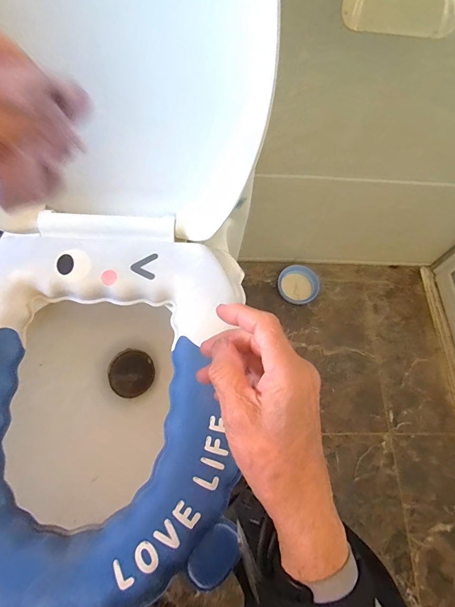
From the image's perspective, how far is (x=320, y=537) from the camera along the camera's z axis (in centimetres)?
20.3

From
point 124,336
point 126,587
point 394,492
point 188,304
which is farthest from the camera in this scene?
point 394,492

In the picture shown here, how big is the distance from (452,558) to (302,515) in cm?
75.9

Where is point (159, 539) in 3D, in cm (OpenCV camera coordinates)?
(-6.6, 22.8, 33.0)

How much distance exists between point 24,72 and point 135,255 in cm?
23.1

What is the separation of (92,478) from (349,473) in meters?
0.551

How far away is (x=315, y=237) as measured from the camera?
84.2 cm

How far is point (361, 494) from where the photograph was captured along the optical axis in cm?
73.9

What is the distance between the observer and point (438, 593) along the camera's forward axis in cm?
68.4

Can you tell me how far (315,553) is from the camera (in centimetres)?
19.9

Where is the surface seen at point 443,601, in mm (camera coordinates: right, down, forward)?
(432, 595, 679)

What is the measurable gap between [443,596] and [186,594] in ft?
1.687

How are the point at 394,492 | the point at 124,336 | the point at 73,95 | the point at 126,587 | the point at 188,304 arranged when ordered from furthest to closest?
the point at 394,492 → the point at 124,336 → the point at 188,304 → the point at 126,587 → the point at 73,95

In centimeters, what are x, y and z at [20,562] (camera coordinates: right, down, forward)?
(-19.5, 24.4, 32.2)

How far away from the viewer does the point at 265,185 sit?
67.6 centimetres

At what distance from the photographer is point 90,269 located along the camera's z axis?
431 millimetres

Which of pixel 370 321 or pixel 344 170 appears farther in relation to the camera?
pixel 370 321

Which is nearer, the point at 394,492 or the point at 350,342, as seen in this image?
the point at 394,492

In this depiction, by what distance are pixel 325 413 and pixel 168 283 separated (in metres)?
0.555

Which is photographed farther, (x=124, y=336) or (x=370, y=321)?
(x=370, y=321)

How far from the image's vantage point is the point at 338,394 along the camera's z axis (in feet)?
2.656

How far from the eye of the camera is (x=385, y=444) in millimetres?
765

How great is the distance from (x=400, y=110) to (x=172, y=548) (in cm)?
66.6
